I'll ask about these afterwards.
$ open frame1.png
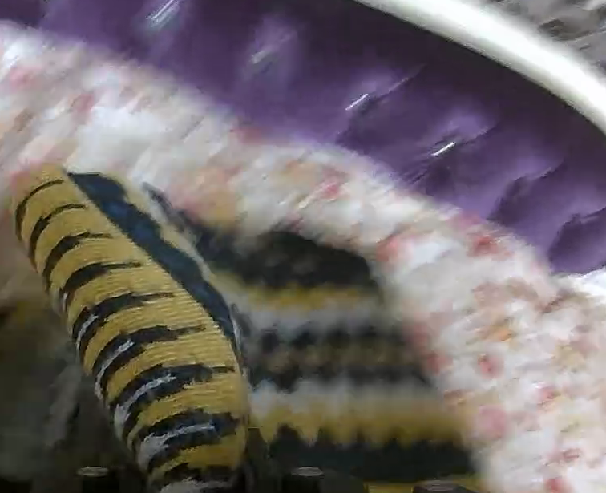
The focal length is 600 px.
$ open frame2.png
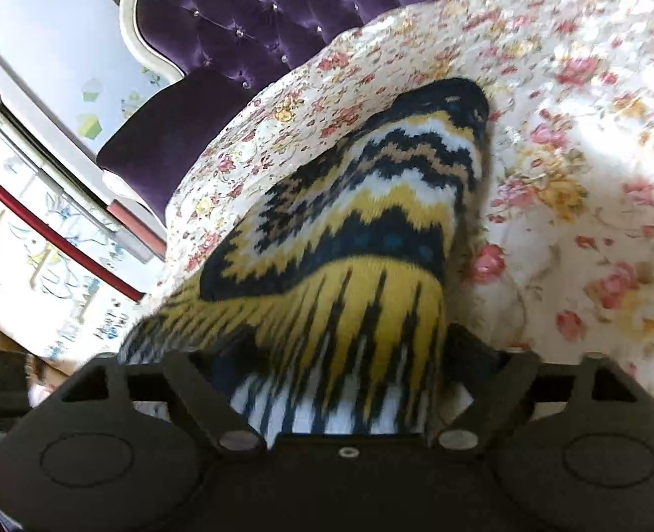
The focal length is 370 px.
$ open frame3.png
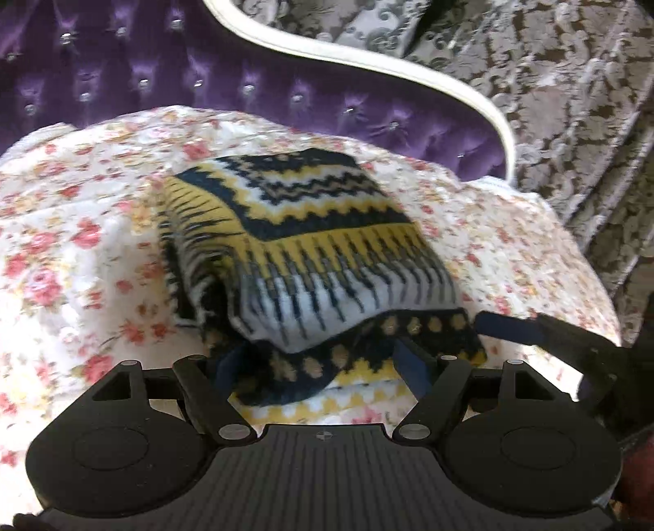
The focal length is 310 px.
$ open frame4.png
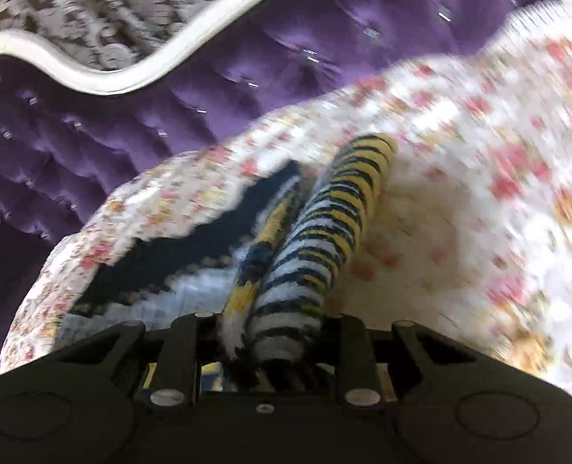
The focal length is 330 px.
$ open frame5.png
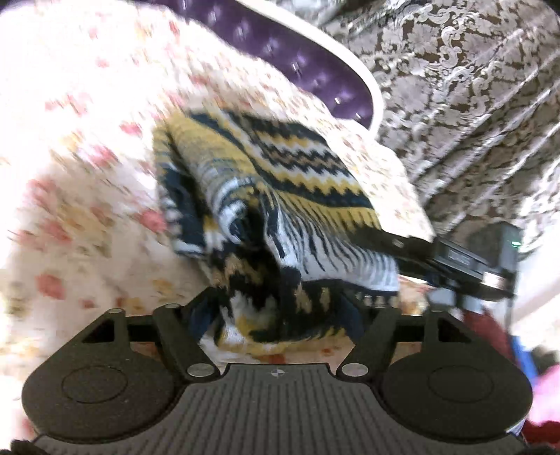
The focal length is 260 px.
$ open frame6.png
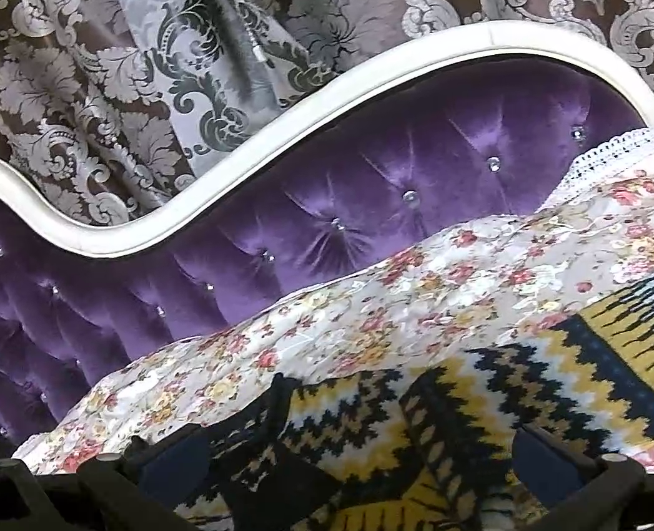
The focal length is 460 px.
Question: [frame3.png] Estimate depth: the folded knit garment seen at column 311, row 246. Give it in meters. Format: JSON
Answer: {"estimate_m": 0.190}

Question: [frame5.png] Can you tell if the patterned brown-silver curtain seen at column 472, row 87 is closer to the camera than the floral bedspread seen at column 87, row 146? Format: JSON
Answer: {"estimate": false}

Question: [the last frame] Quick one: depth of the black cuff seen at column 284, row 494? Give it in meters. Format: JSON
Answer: {"estimate_m": 0.249}

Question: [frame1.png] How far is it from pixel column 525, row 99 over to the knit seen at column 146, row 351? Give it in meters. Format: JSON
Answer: {"estimate_m": 0.506}

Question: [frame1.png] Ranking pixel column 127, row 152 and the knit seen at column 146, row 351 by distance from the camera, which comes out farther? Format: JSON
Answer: {"estimate": "pixel column 127, row 152"}

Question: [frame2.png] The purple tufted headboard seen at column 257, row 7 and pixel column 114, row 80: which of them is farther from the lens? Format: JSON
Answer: {"estimate": "pixel column 114, row 80"}

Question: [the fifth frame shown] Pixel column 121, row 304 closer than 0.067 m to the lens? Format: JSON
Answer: {"estimate": false}

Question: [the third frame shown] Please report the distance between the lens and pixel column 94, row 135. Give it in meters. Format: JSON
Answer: {"estimate_m": 0.278}

